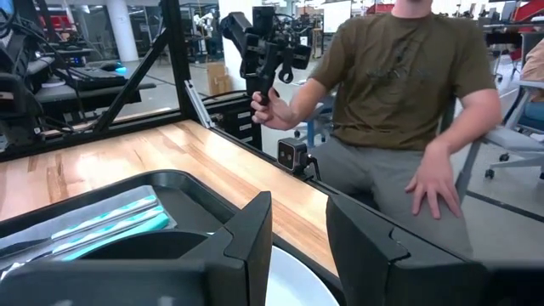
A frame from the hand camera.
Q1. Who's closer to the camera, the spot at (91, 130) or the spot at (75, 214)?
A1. the spot at (75, 214)

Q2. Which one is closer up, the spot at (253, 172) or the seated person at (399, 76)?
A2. the spot at (253, 172)

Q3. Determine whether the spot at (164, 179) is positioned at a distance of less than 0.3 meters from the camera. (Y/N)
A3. N

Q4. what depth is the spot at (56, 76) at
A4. 1.222 meters

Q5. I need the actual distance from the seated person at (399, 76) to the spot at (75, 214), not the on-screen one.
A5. 0.736 meters

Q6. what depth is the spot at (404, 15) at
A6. 0.678 meters

